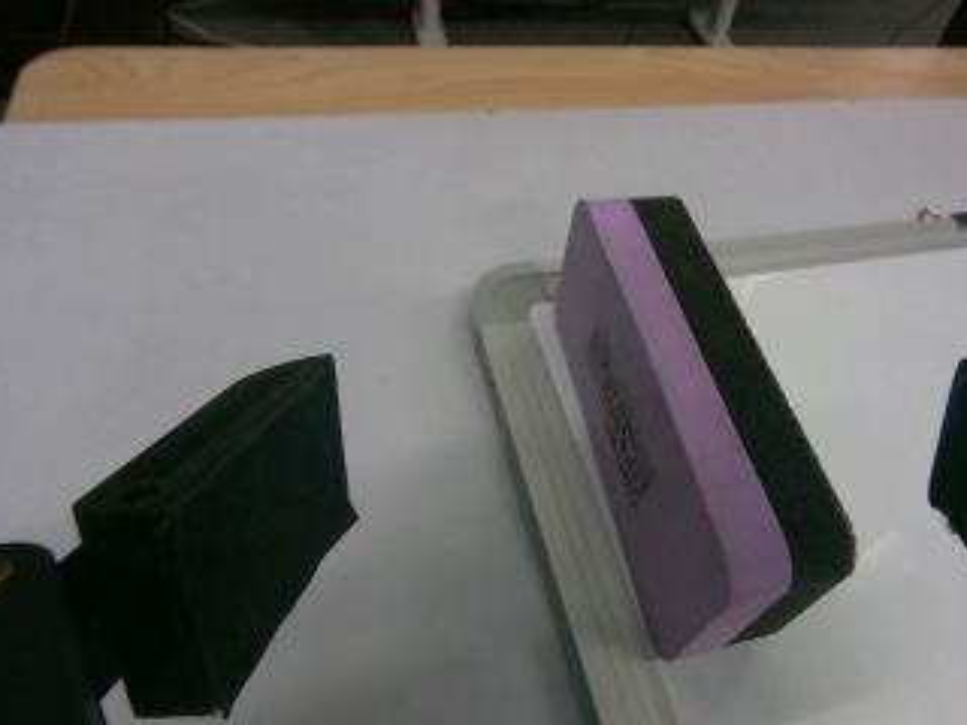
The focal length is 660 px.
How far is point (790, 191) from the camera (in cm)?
29.0
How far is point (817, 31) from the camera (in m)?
1.956
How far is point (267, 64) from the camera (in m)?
0.328
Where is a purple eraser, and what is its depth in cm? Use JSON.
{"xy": [702, 542], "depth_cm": 12.3}
